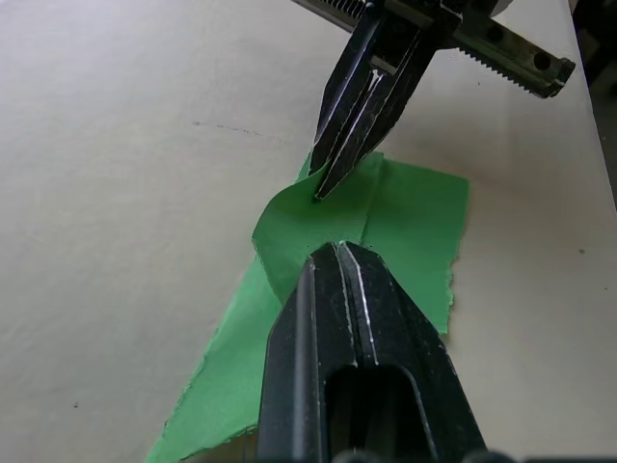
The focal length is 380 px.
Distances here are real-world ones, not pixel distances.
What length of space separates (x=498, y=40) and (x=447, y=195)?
62mm

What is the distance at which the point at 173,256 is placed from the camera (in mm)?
137

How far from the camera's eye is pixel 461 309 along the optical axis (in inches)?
5.44

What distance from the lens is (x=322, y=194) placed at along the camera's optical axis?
0.15 meters

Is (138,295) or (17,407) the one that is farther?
(138,295)

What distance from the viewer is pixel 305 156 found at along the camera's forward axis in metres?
0.17

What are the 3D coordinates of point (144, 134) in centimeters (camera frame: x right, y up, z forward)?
(-7.3, 4.2, 16.9)

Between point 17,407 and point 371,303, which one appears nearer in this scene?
point 371,303

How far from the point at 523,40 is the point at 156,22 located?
186 millimetres

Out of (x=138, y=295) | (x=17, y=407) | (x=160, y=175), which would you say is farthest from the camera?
(x=160, y=175)

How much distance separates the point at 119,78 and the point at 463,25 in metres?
0.16

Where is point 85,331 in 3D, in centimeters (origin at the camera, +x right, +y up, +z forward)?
(-7.0, -3.2, 11.8)

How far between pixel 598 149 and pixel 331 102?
5.86 inches

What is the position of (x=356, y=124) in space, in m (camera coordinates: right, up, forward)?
(0.018, 0.039, 0.142)

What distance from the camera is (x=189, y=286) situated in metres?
0.13

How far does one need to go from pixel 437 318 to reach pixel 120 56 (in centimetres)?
19.7

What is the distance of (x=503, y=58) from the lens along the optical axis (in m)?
0.14

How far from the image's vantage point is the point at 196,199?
152 mm

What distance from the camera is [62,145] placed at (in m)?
0.16

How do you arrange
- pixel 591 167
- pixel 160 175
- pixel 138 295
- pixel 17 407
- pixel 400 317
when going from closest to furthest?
1. pixel 400 317
2. pixel 17 407
3. pixel 138 295
4. pixel 160 175
5. pixel 591 167

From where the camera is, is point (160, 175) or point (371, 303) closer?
point (371, 303)

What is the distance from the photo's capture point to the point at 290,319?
0.07 metres

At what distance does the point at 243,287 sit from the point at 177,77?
0.403ft
